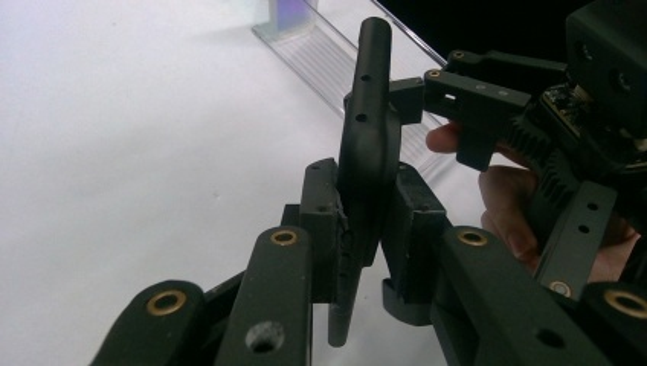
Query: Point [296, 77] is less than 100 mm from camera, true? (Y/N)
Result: N
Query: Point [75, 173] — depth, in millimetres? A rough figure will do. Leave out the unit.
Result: 225
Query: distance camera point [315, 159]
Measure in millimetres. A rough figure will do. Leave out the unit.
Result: 311
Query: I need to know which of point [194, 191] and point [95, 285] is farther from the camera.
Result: point [194, 191]
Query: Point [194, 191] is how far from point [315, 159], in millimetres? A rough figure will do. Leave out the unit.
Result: 112
